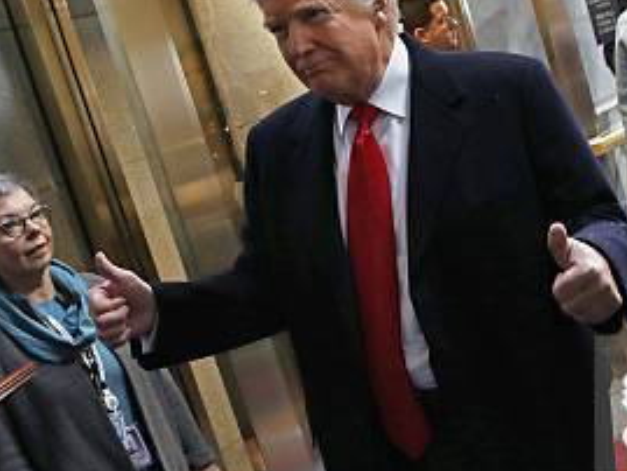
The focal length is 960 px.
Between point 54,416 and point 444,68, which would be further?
point 54,416

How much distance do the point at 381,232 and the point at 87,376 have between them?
99 cm

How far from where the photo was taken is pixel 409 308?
1.75 m

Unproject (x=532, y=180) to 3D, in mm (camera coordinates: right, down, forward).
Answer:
(399, -101, 1720)

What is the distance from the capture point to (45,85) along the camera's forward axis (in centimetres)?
305

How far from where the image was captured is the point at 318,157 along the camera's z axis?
1.85 meters

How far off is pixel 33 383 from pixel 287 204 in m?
0.86

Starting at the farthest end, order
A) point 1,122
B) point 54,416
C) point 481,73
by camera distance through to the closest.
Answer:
point 1,122
point 54,416
point 481,73

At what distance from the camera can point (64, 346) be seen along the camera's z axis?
237 centimetres

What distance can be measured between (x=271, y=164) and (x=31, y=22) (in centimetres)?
137

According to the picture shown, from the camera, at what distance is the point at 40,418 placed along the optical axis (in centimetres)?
234

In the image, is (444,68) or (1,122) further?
(1,122)

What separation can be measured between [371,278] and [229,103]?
1.32m

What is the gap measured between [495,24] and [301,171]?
11.5 ft

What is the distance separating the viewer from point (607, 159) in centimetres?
517

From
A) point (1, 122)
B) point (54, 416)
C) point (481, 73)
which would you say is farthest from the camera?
point (1, 122)

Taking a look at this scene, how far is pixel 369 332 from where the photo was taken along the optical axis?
1772mm

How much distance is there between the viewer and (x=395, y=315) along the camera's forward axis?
175cm

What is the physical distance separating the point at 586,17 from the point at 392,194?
440 centimetres

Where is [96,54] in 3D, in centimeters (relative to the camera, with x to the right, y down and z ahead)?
(-64, -54, 303)

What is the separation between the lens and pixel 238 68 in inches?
118

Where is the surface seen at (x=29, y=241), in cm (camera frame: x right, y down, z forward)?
(-67, 1, 244)
